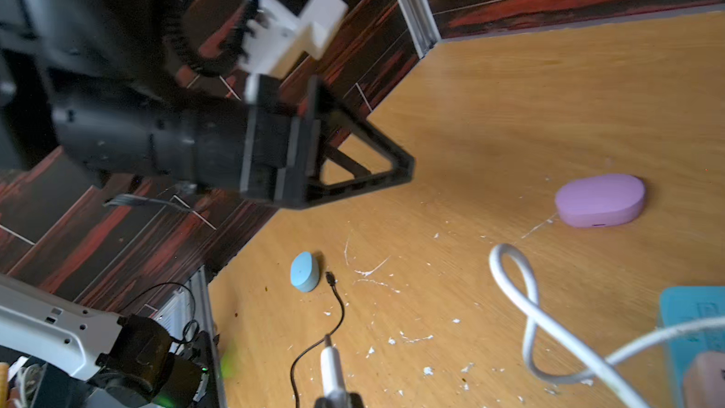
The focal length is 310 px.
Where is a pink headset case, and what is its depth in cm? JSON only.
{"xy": [600, 201], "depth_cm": 26.6}
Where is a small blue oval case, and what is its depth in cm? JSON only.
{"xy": [305, 268], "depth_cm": 45.3}
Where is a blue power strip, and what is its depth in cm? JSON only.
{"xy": [686, 303], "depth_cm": 19.2}
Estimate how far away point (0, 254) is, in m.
0.559
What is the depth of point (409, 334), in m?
0.323
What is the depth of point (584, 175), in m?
0.312
